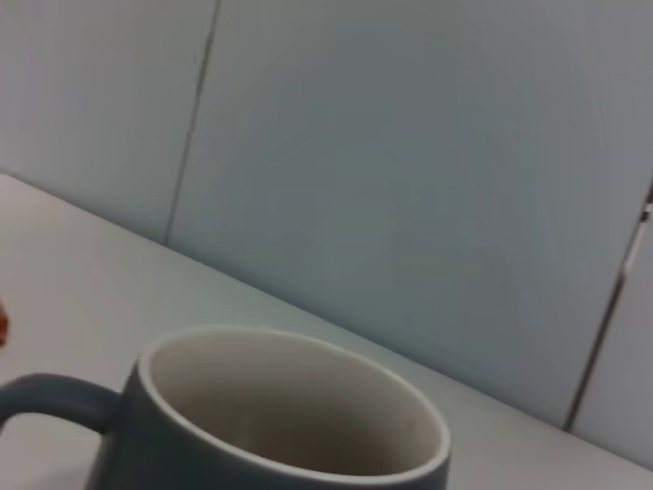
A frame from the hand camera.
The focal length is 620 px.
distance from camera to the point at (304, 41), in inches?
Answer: about 21.1 in
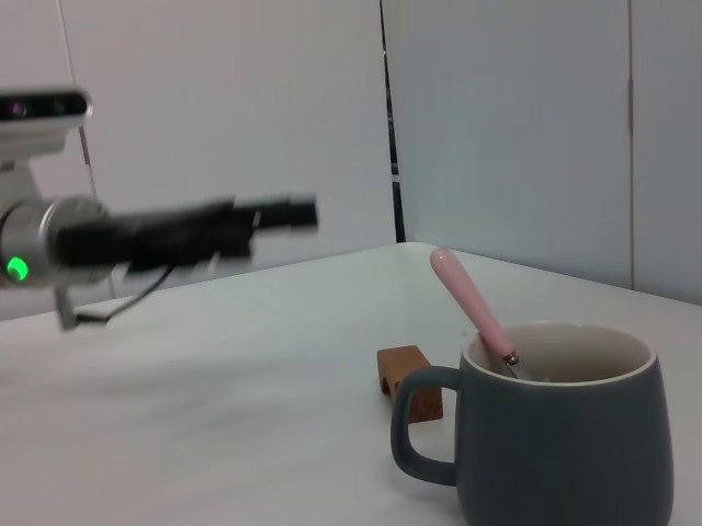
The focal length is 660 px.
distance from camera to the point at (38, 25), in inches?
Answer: about 29.0 in
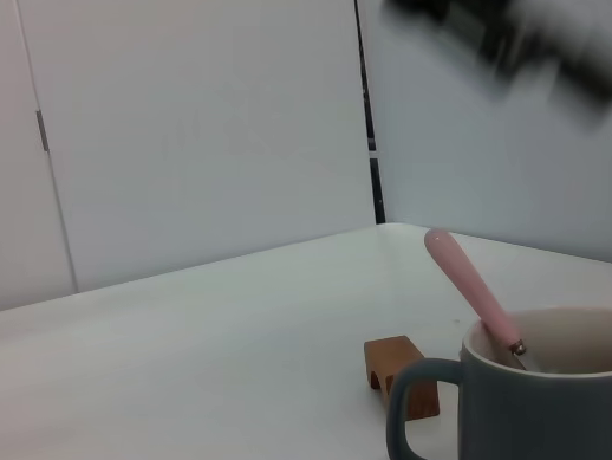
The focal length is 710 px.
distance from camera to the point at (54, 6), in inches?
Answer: about 30.6 in
